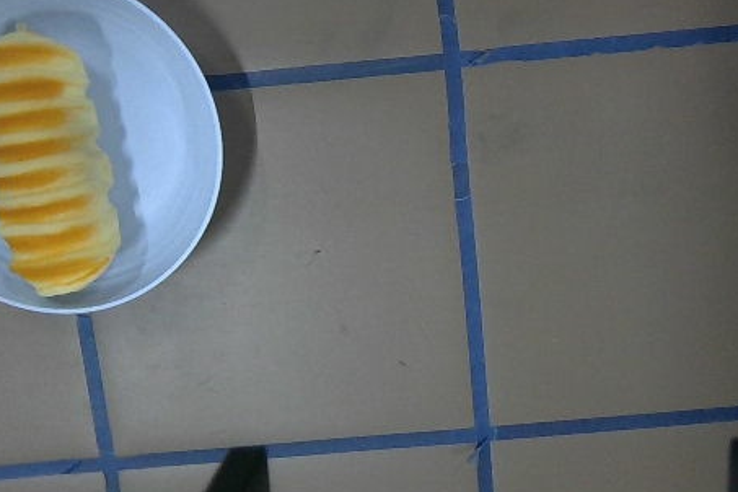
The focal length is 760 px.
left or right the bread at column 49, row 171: Left.
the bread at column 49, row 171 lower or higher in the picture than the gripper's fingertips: Higher.
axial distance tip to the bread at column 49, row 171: 0.270 metres.
